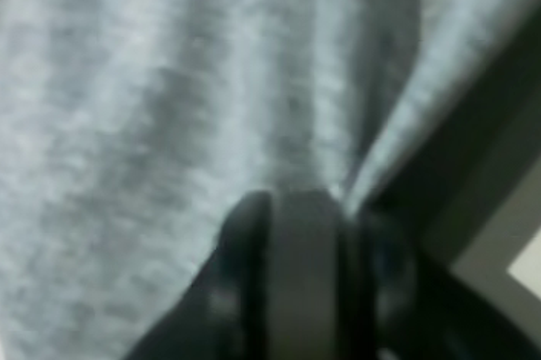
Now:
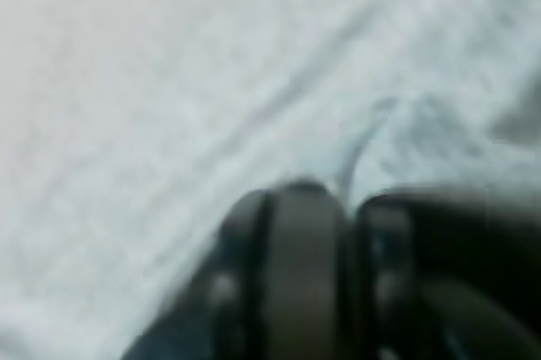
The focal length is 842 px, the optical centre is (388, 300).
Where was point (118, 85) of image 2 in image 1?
out of view
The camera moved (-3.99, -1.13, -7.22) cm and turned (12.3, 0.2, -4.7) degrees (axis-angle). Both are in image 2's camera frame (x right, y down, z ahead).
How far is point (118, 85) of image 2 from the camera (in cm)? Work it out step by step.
Same point in image 1: out of view, so can't triangulate
Estimated depth ≈ 34.4 cm
